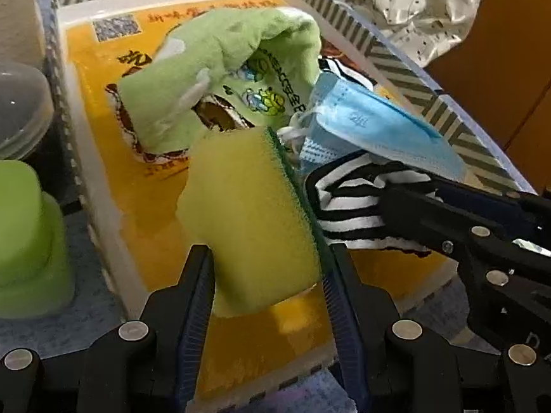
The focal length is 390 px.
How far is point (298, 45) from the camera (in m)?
0.200
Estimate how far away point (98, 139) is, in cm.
22.0
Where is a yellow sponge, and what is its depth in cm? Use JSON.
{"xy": [239, 203], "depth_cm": 10.4}
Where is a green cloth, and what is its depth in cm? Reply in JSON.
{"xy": [226, 40], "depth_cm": 17.7}
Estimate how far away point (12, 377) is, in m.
0.057
